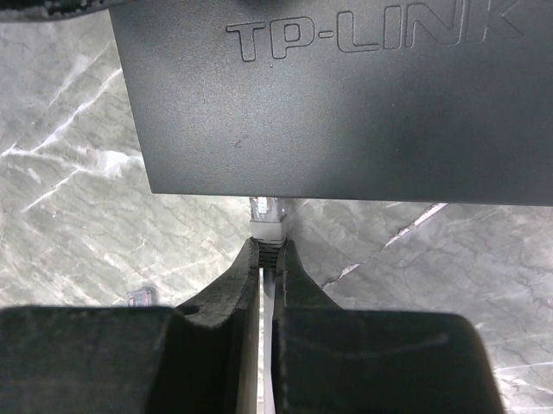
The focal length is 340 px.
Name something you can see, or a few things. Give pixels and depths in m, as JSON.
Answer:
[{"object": "plug", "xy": [269, 215], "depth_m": 0.133}]

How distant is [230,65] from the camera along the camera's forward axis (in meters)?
0.103

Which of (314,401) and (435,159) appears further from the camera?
(435,159)

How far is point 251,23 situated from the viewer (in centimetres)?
9.7

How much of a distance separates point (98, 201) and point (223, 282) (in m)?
0.116

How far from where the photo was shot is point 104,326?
0.107 feet

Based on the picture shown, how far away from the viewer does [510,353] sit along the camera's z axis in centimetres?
14.3

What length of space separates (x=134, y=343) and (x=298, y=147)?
8.5 cm

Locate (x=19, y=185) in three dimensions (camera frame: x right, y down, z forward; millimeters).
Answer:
(-147, -11, 187)

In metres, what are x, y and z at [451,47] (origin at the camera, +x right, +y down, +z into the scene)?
(0.043, -0.041, 0.087)

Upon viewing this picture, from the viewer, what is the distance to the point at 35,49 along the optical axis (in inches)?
5.89

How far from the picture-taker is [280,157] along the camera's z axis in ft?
0.364

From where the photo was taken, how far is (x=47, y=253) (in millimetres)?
204

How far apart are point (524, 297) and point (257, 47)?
5.34 inches

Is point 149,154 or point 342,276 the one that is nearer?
point 149,154

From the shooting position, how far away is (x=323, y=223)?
144mm

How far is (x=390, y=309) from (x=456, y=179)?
7.7 centimetres

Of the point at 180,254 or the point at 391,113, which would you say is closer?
the point at 391,113
